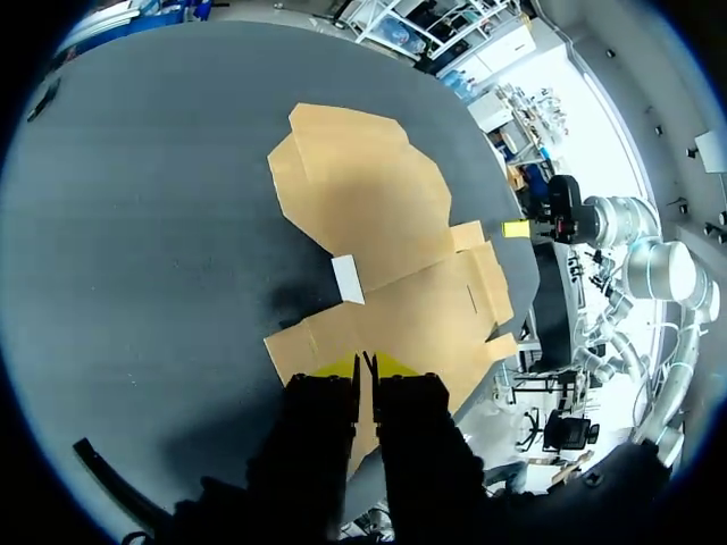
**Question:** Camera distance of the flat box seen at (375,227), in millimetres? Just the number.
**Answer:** 237

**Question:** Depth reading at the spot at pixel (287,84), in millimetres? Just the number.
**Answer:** 218

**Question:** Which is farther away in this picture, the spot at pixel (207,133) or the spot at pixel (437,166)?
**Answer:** spot at pixel (437,166)

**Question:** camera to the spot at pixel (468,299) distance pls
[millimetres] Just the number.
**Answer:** 307

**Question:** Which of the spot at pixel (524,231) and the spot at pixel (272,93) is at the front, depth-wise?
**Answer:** spot at pixel (272,93)

